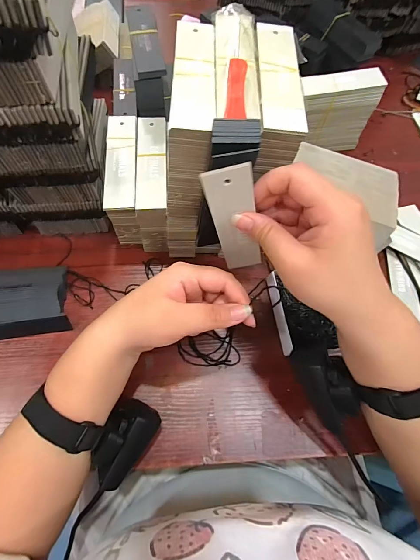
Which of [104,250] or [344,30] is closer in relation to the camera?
[104,250]

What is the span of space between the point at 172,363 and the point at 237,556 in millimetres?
174

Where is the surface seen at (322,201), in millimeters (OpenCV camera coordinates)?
(68, -50, 193)

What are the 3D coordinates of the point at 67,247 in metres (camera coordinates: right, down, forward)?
(-0.189, -0.045, 0.388)

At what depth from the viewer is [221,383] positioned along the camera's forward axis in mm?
358

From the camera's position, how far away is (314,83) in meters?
0.40

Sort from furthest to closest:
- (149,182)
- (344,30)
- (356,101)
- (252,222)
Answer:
(344,30) > (356,101) > (149,182) > (252,222)

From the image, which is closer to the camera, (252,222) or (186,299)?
(252,222)

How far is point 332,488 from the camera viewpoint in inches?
16.96

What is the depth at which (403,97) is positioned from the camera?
564mm

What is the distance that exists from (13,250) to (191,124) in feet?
0.99

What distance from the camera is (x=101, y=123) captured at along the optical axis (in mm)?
341

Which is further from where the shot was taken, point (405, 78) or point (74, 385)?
point (405, 78)

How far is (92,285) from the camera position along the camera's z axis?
0.38 metres

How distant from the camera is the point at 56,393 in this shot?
0.25 m

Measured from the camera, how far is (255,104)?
0.22 m

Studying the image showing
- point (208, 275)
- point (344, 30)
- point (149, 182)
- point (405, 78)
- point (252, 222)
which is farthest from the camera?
point (405, 78)

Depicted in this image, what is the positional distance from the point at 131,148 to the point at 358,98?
1.015 ft

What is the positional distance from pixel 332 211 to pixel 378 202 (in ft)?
0.63

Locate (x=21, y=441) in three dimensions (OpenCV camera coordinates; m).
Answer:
(-0.150, 0.126, 0.244)

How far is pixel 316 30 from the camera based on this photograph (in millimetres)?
492

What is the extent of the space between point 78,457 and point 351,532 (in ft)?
0.68

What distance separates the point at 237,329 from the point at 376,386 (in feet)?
0.52
